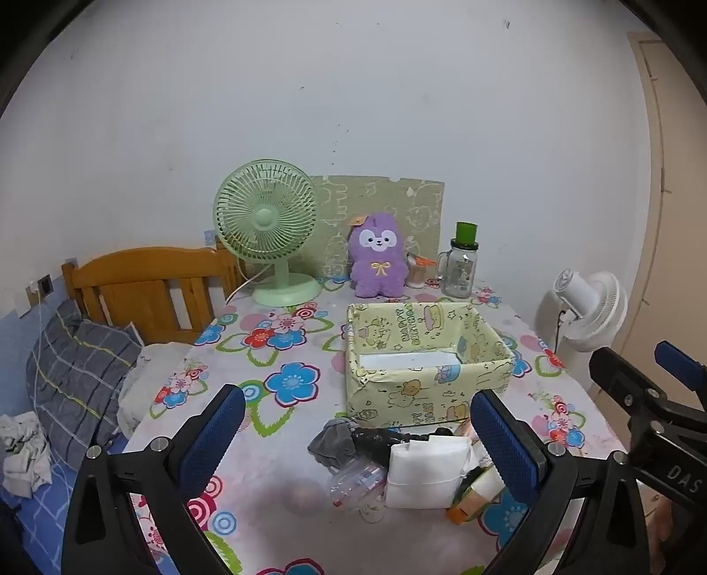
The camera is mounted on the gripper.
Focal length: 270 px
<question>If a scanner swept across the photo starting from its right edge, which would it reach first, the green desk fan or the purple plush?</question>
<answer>the purple plush</answer>
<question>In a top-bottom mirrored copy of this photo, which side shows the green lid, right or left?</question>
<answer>right</answer>
